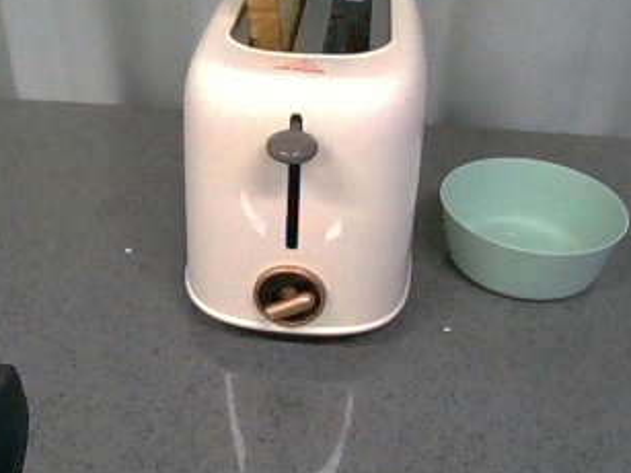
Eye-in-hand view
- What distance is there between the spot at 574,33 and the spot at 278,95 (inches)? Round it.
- around 15 inches
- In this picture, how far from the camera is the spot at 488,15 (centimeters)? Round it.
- around 70 centimeters
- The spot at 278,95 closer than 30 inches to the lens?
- yes
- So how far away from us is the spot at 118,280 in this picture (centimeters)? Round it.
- around 52 centimeters
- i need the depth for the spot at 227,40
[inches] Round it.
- around 17 inches
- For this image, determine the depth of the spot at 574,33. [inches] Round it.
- around 27 inches
